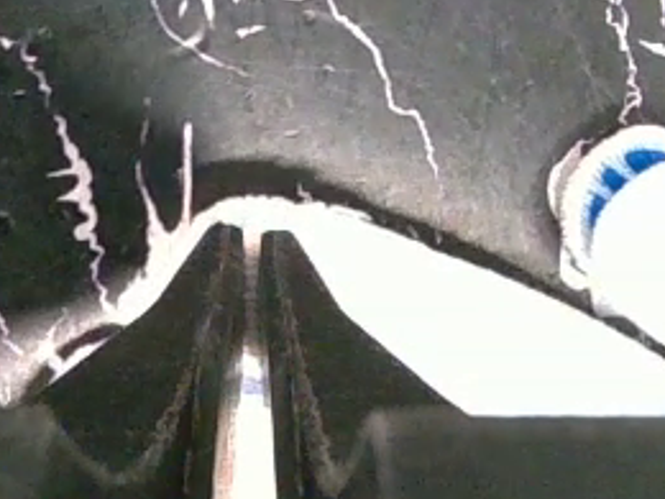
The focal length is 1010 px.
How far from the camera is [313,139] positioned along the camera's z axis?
0.543 feet

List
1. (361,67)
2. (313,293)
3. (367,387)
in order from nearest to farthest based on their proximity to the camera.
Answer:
(367,387) → (313,293) → (361,67)

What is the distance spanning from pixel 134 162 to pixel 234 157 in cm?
1.6

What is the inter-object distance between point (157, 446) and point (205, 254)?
0.203 feet

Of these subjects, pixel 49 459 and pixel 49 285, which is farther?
pixel 49 285

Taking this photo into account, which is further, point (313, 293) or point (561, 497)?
point (313, 293)

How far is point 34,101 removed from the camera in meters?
0.15

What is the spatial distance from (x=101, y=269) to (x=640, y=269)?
0.10 metres

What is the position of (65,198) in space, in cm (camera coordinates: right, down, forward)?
(-4.2, -0.8, 15.4)

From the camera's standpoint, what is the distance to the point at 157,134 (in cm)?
15.6

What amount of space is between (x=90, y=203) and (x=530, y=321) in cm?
8.3

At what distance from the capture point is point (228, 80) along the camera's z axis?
0.16 meters

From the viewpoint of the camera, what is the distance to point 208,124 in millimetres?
158

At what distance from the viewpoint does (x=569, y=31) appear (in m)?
0.18

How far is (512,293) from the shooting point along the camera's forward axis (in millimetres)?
185

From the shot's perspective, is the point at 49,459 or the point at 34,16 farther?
the point at 34,16

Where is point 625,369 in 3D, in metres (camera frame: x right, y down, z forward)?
(0.056, 0.022, 0.201)

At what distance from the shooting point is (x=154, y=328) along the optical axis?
0.10 metres

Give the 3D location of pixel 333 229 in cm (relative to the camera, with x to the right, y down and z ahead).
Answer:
(0.0, -0.4, 17.1)

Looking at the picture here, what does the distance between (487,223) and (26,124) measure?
82 millimetres

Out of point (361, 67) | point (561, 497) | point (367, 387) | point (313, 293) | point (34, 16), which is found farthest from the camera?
point (361, 67)

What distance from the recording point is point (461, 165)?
0.580 feet

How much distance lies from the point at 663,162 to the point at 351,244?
59 millimetres
